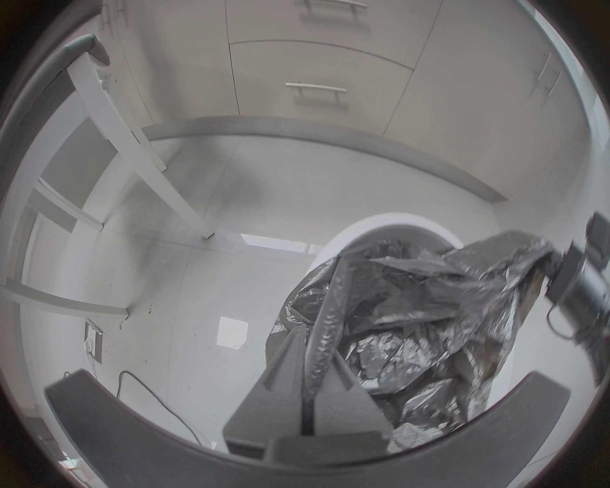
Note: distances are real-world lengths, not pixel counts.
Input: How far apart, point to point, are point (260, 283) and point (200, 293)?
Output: The vector from point (260, 283) to point (200, 293) has a length of 5.7 in.
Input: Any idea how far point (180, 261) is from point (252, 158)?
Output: distance from point (180, 261) to point (252, 158) is roughly 15.0 in
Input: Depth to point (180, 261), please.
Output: Point (180, 261) sits 13.7 in from the camera.
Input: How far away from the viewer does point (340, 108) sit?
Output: Point (340, 108) appears at a camera distance of 14.9 in.
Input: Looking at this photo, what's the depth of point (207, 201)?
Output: The range from the camera to point (207, 201) is 16.4 in.
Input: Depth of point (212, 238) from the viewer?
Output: Measured from the camera, point (212, 238) is 14.9 in away.
